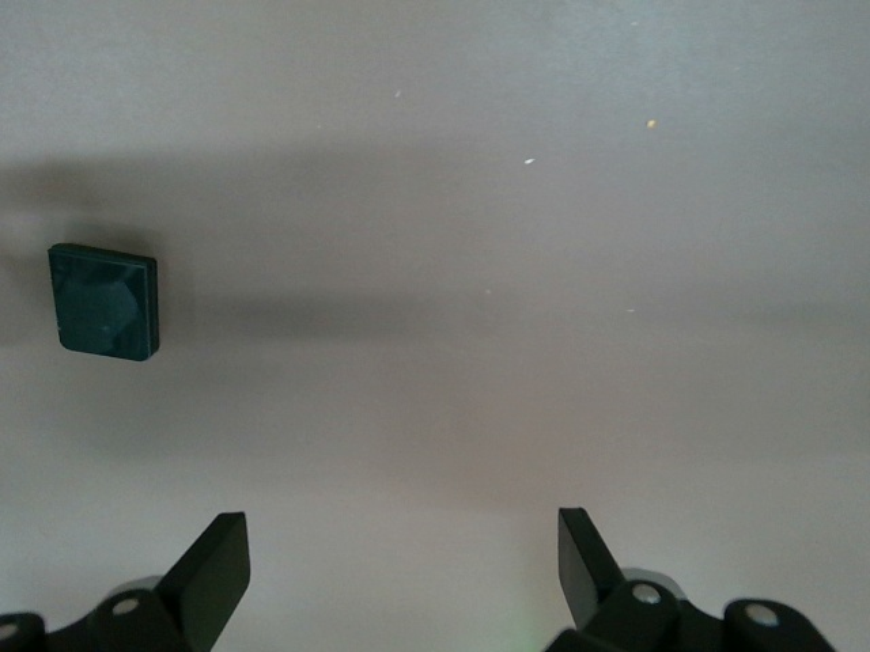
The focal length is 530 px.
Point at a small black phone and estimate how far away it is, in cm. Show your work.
Location: (103, 300)
Edge pixels: (55, 302), (157, 302)
Span in the image = 157 - 55 = 102 px
Physical span ≈ 7.6 cm
Depth = focal length · physical span / span in the image = 530 · 7.6 / 102 = 39.5 cm
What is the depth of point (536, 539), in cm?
49.2
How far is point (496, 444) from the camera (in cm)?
45.2
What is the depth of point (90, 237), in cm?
39.2
